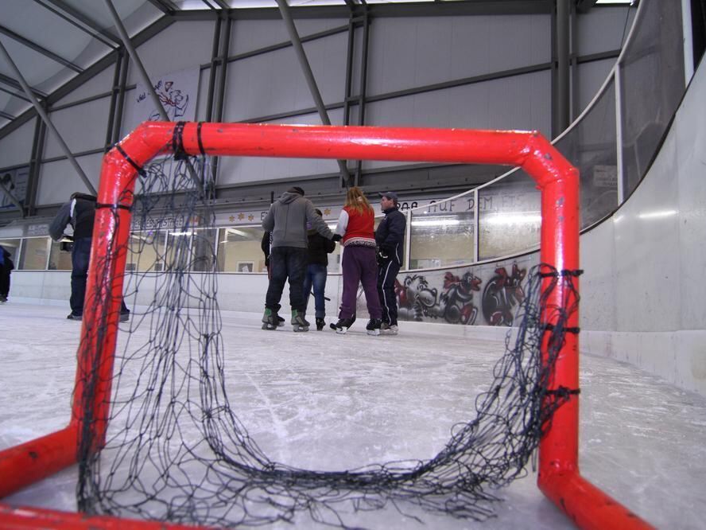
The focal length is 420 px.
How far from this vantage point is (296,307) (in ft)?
13.3

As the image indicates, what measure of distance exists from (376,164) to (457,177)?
194 cm

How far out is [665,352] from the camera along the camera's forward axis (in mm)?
2159

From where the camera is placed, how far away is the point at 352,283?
423 cm

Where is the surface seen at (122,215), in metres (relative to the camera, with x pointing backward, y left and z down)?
(-0.93, 0.52, -0.11)

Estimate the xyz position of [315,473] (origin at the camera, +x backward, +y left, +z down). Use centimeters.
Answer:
(-79, 7, 39)

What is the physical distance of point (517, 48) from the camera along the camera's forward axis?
858 centimetres

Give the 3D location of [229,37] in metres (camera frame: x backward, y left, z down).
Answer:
(-11.37, 3.37, -6.20)

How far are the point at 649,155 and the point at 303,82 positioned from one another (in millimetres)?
9234

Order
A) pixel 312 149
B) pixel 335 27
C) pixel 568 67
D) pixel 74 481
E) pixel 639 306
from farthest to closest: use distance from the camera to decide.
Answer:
pixel 335 27 → pixel 568 67 → pixel 639 306 → pixel 312 149 → pixel 74 481

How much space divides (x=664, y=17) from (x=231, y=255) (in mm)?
8372

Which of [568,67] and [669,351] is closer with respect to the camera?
[669,351]

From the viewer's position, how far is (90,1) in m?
11.0

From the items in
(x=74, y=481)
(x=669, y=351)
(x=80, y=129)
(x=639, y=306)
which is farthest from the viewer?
(x=80, y=129)

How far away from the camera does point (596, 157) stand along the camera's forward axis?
3.48m

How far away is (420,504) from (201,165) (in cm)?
89

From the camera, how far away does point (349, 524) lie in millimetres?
655

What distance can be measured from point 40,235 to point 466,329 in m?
13.5

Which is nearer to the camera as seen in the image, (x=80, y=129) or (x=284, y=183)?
(x=284, y=183)

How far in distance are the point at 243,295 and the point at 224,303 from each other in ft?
1.73

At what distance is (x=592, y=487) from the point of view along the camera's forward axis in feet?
2.40

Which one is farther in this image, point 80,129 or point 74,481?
point 80,129

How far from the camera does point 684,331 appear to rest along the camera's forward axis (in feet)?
6.32
